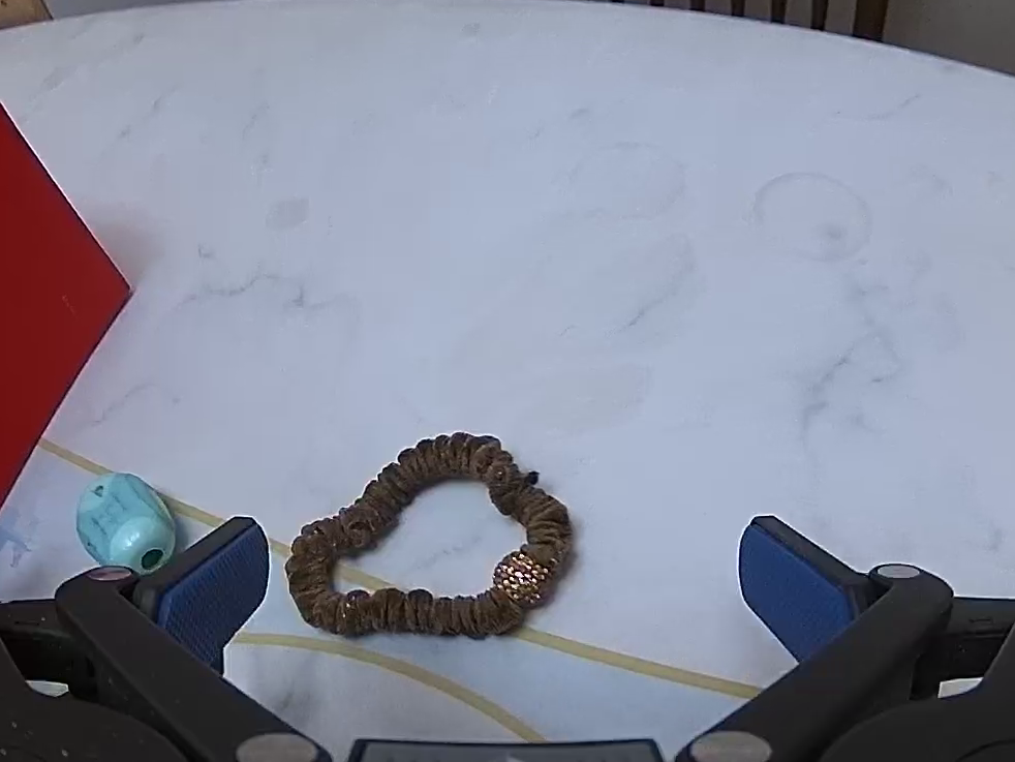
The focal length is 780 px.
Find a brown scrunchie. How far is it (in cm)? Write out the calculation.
Location: (366, 521)
Endpoints: (336, 633), (534, 482)
Apparent size = sqrt((534 - 336)^2 + (633 - 482)^2) = 249 px
Actual size: about 7.0 cm
Distance from the camera = focal length * actual size / apparent size = 780 * 7.0 / 249 = 21.9 cm
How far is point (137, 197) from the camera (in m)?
0.346
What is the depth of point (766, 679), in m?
0.178
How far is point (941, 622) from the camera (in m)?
0.077
